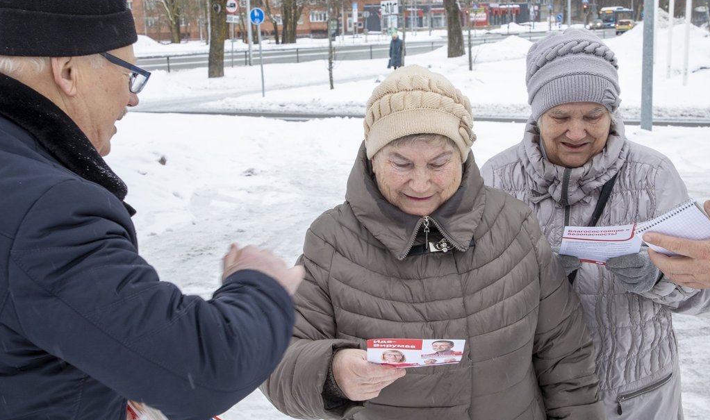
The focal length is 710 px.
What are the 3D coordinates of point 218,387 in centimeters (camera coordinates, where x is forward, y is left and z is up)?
(140, 27, -35)

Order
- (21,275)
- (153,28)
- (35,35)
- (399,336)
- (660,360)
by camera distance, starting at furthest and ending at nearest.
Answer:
(153,28) → (660,360) → (399,336) → (35,35) → (21,275)

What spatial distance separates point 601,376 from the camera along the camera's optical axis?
2682 millimetres

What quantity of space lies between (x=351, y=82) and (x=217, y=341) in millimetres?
25162

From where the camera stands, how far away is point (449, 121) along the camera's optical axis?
91.2 inches

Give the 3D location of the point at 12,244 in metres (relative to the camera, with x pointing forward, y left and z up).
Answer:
(1.32, 0.64, -0.06)

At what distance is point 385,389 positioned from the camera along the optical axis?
2.21 metres

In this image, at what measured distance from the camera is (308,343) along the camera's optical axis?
7.05 feet

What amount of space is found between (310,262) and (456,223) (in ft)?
1.58

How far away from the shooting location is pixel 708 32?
28.6 meters

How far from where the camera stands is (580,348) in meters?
2.46

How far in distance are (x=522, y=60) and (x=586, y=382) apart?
29726mm

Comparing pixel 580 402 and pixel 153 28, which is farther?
pixel 153 28

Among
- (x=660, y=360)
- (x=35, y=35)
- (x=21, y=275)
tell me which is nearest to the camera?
(x=21, y=275)

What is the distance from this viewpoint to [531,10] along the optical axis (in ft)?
244

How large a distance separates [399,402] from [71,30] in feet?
4.60

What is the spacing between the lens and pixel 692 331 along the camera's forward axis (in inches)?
217

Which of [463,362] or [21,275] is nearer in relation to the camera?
[21,275]

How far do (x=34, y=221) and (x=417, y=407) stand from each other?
52.1 inches

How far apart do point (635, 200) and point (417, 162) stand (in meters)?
0.93

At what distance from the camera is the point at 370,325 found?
2199mm

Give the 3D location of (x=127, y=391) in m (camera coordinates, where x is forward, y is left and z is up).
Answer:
(1.37, 0.44, -0.35)

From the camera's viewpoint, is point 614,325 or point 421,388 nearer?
point 421,388
